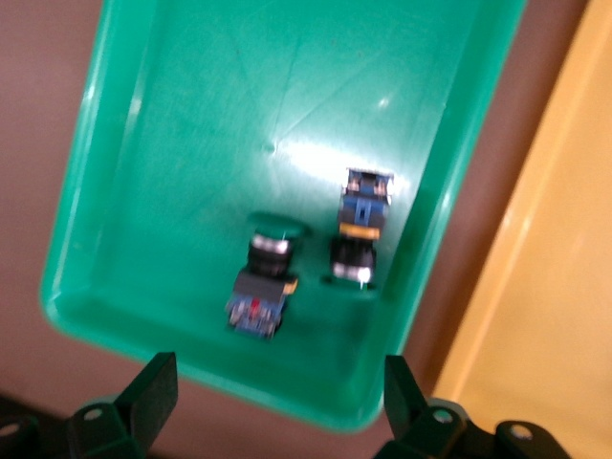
- If this photo were flipped vertically, which side would the green tray at pixel column 192, row 115 be on, left or right?
= left
- Suppose the image were accidentally flipped top-to-bottom. On which side of centre would the green tray at pixel column 192, row 115 then be, right or left?
= left
- If you pull the yellow tray at pixel column 565, row 286 toward the centre of the photo, on which side of it are you, right or left?
= left
